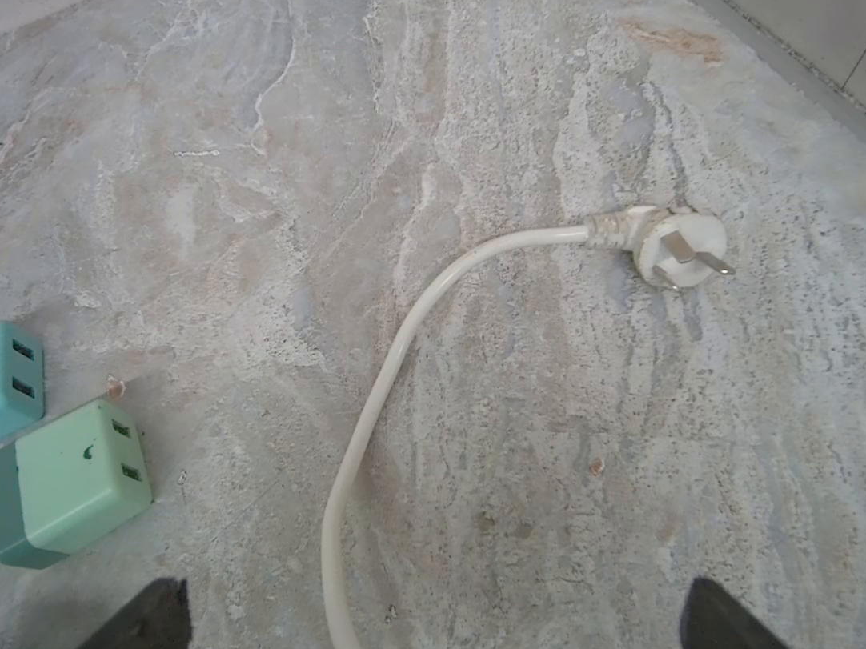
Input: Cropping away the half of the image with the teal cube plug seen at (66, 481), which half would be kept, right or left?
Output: Right
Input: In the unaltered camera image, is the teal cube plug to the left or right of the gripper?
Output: Left
